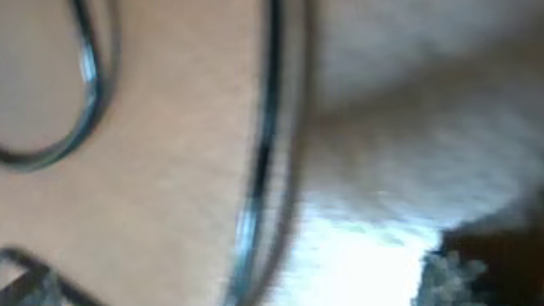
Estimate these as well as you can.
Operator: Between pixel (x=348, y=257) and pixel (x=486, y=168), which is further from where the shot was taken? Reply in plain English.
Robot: Pixel (x=348, y=257) is farther.
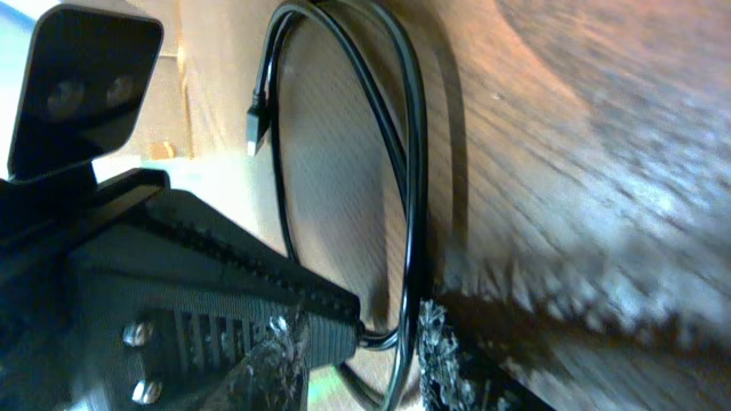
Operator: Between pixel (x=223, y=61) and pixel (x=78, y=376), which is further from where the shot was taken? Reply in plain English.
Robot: Pixel (x=223, y=61) is farther.
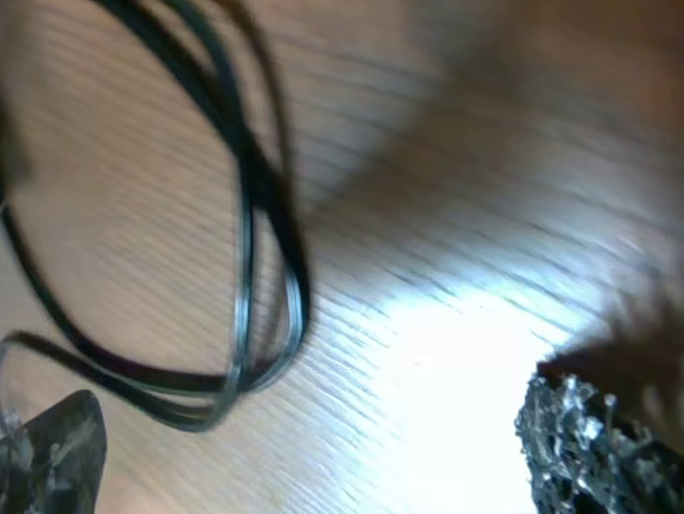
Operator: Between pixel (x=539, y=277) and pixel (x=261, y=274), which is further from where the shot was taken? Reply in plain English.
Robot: Pixel (x=261, y=274) is farther.
